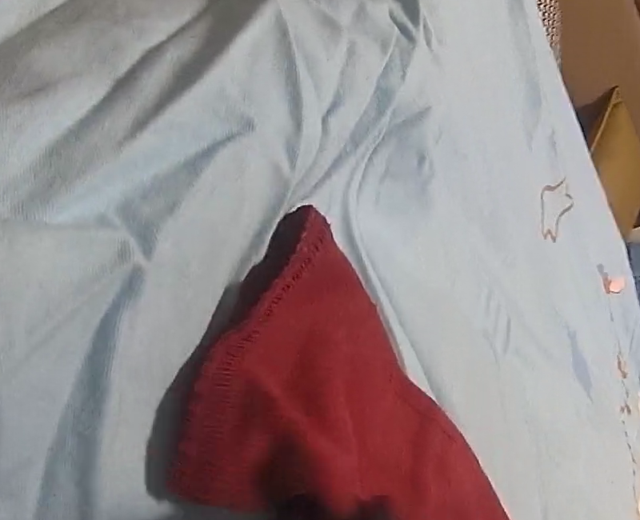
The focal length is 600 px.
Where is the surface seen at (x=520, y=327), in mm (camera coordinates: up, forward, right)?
(-48, 431, 150)

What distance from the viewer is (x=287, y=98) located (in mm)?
165

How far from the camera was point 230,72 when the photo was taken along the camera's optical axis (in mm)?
151

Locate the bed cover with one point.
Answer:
(13, 216)

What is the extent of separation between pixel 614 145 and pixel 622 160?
0.210 feet

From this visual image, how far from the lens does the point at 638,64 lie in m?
1.487

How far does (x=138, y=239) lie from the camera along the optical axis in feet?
0.424

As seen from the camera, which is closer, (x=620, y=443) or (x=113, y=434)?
(x=113, y=434)

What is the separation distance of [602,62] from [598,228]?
0.926 metres

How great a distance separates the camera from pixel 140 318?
0.126 m

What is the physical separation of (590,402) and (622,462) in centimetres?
20.6

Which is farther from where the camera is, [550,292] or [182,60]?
[550,292]

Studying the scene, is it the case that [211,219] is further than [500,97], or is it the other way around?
[500,97]

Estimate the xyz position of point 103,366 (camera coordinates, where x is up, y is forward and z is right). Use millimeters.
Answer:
(-21, 118, -45)

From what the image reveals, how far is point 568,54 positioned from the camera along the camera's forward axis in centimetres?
146.7

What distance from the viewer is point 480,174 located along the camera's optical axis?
1.222 feet

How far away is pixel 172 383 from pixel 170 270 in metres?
0.026

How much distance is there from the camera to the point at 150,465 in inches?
4.66
